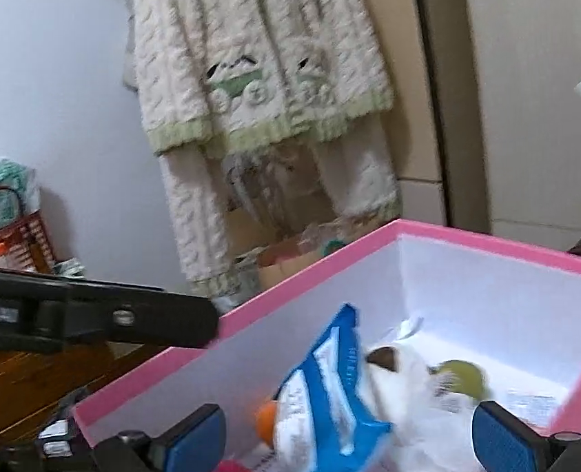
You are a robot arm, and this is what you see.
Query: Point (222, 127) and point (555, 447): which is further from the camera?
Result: Point (222, 127).
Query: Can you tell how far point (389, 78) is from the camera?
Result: About 123.1 centimeters.
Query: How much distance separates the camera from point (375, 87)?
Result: About 112.1 centimeters.
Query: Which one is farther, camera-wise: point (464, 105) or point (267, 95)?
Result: Point (464, 105).
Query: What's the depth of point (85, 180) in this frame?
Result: About 148.0 centimeters.
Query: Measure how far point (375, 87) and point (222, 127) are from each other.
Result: About 36.0 centimeters.
